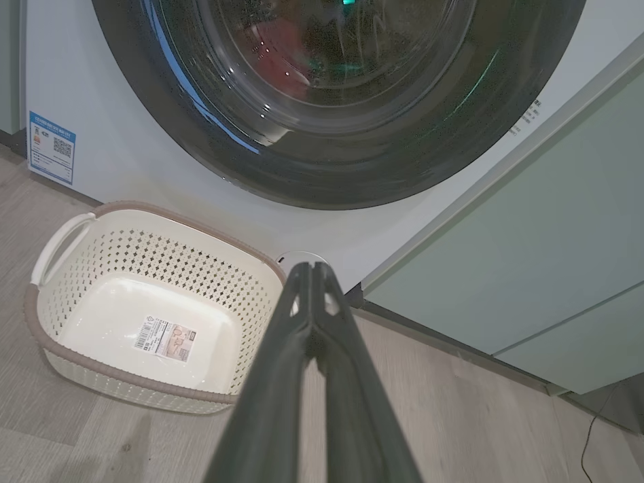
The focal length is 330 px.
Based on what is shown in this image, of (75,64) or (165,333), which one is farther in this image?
(165,333)

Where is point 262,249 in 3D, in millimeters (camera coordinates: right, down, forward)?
(-108, 15, 609)

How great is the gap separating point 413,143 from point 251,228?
30.3 cm

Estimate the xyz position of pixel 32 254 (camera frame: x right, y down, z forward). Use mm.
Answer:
(-436, 20, 490)

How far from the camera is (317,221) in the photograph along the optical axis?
0.546 m

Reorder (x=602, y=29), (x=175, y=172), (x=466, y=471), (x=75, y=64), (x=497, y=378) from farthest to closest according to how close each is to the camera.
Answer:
(x=497, y=378) → (x=466, y=471) → (x=175, y=172) → (x=75, y=64) → (x=602, y=29)

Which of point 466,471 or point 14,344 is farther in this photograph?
point 466,471

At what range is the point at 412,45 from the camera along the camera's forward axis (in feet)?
1.207

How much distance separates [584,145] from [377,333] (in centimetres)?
54.2

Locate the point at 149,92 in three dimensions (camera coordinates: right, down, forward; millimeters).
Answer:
(-204, -176, 384)

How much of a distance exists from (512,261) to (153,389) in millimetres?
580

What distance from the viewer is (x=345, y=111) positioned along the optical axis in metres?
0.431

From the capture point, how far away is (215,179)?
50.5 centimetres

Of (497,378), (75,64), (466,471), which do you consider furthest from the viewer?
(497,378)

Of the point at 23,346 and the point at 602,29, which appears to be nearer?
the point at 602,29

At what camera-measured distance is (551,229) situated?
20.82 inches

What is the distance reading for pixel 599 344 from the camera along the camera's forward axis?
784mm

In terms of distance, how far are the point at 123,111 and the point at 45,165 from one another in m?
0.209

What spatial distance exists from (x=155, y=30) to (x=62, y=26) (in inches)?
5.10

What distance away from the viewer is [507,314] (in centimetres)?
71.2

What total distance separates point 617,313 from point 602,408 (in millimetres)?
683

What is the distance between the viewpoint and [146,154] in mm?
485

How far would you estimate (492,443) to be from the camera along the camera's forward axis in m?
0.778
